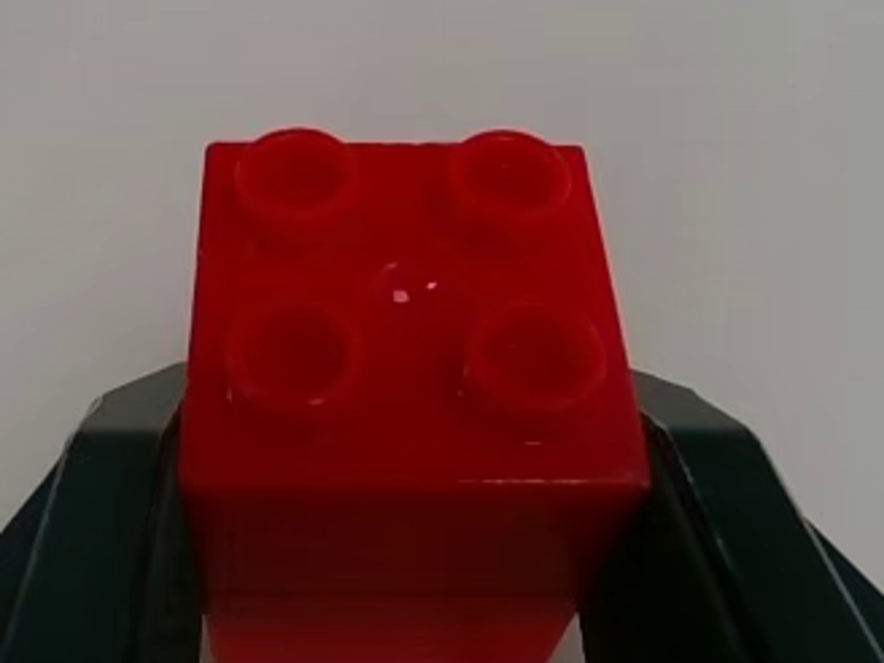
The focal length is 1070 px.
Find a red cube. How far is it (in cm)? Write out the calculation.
Position in the image: (408, 392)
Edges: (184, 400), (637, 400)
Size in the image = 637 - 184 = 453 px
Actual size ~ 3.1 cm
Distance = focal length * actual size / size in the image = 1070 * 3.1 / 453 = 7.3 cm
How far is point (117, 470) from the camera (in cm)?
7.0
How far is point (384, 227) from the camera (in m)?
0.08
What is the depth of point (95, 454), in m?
0.07
